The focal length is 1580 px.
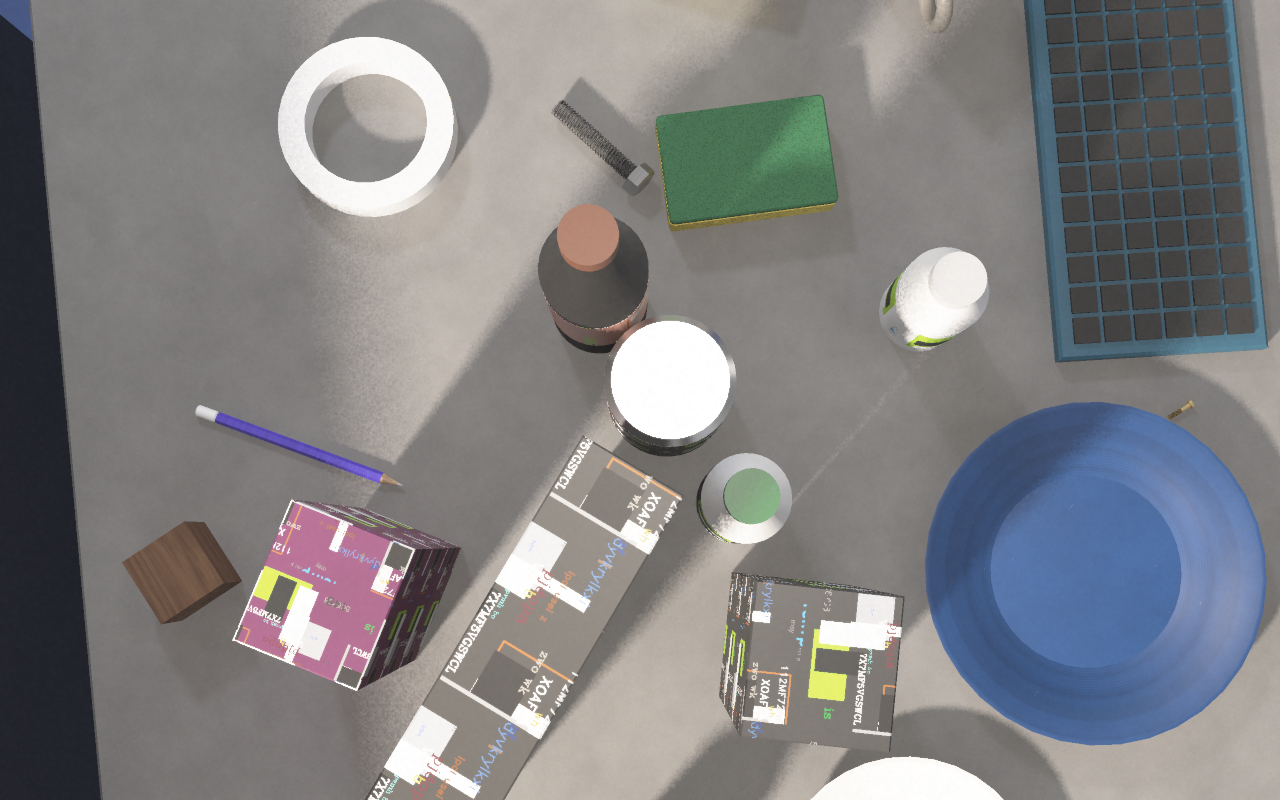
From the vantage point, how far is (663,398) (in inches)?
34.38

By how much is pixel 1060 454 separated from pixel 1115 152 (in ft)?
0.631

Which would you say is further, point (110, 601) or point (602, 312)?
point (110, 601)

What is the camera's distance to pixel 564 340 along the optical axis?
987 millimetres

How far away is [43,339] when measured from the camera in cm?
125.7

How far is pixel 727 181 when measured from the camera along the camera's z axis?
96.7 centimetres

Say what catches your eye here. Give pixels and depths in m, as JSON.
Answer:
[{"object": "box", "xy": [531, 632], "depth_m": 0.669}, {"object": "plate", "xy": [1095, 573], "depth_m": 0.970}]

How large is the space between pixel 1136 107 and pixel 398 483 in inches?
20.30

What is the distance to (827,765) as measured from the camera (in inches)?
37.94

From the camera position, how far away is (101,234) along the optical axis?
0.992 m

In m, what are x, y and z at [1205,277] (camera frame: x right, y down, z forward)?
(0.351, -0.076, 0.977)

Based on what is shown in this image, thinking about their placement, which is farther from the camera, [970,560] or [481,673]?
[970,560]

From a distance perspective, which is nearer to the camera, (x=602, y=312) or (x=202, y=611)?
(x=602, y=312)

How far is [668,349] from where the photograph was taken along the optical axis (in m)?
0.876

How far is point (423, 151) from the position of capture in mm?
973

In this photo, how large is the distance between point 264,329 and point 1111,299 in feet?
1.729

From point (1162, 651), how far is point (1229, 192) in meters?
0.287

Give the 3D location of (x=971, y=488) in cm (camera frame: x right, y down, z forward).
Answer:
(20.2, 5.4, 96.1)
